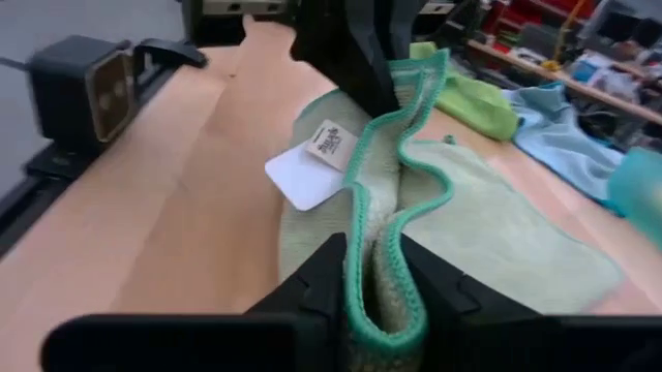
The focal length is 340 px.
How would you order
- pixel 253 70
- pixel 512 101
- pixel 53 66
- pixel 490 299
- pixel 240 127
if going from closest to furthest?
pixel 490 299
pixel 53 66
pixel 240 127
pixel 253 70
pixel 512 101

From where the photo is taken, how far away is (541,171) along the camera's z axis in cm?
42.6

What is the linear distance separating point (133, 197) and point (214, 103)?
0.414ft

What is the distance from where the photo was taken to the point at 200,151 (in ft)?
0.730

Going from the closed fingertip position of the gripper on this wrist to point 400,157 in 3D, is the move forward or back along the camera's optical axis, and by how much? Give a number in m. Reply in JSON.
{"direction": "forward", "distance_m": 0.050}

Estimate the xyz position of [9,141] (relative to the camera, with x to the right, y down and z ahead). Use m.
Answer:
(-0.172, -0.024, 0.176)

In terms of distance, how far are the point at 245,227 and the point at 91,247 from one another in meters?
0.070

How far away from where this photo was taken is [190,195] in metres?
0.189

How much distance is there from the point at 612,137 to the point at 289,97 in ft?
2.218

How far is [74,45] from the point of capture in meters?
0.170

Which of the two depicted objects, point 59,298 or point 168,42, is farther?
point 168,42

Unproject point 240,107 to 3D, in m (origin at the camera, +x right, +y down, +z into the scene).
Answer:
(-0.079, -0.068, 0.287)

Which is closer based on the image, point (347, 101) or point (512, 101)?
point (347, 101)

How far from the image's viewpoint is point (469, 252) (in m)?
0.235

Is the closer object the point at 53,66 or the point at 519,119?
the point at 53,66

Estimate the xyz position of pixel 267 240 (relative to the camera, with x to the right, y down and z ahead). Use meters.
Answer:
(-0.036, 0.029, 0.184)

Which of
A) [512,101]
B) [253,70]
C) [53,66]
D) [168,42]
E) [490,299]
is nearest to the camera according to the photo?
[490,299]

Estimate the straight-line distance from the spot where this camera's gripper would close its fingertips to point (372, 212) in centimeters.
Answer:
1.4

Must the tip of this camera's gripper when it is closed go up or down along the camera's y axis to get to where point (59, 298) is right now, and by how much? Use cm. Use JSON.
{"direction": "down", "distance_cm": 2.4}

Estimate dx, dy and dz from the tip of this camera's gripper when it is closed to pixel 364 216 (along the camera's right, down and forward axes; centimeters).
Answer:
(0.0, -0.9, 0.3)

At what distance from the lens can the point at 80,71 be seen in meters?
0.158

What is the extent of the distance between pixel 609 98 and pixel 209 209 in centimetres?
309.8

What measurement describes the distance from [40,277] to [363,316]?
133 millimetres

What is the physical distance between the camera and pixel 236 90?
0.310 meters

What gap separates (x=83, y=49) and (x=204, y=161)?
8.4 cm

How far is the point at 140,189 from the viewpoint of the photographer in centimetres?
18.0

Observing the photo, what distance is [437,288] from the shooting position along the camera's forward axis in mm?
68
